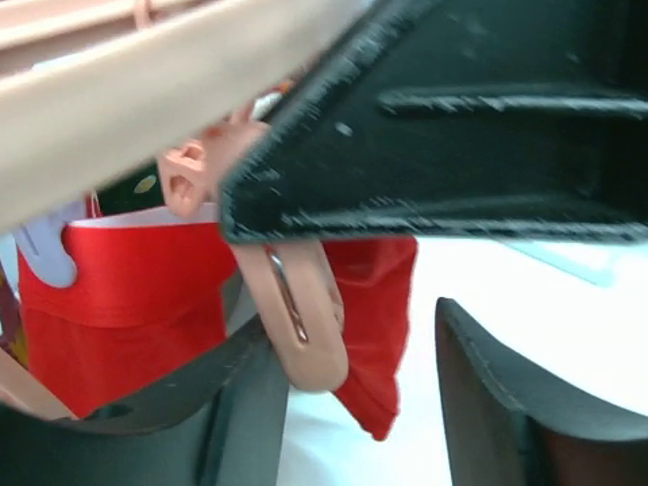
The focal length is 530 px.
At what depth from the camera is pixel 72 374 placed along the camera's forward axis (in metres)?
0.217

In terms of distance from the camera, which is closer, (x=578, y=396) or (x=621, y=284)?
(x=578, y=396)

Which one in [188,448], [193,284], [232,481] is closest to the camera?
[188,448]

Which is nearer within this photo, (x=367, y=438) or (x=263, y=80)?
(x=263, y=80)

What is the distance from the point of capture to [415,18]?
88 millimetres

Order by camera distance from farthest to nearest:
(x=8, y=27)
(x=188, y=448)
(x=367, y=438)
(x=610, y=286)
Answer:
(x=610, y=286), (x=367, y=438), (x=8, y=27), (x=188, y=448)

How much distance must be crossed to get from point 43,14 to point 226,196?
0.085m

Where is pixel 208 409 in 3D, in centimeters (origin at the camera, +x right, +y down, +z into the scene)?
(-1.7, 2.4, 7.7)

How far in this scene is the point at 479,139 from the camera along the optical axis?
0.314ft

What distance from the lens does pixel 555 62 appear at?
0.089 m

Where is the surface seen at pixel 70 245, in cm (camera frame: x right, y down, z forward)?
(-8.9, 0.1, 19.1)

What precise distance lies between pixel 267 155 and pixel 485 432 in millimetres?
62

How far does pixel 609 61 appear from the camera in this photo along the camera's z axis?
0.288 feet

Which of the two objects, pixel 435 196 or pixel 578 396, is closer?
pixel 578 396

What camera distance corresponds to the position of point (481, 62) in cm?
9.1

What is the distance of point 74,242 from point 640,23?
0.591 ft

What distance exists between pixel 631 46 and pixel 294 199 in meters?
0.064

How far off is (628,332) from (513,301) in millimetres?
107

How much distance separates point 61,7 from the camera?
14.2cm

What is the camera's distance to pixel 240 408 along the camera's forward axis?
9.4cm

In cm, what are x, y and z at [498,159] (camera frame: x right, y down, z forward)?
(3.3, -1.6, 9.7)

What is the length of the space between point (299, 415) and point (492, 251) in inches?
10.69

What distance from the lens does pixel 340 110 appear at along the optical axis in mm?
95
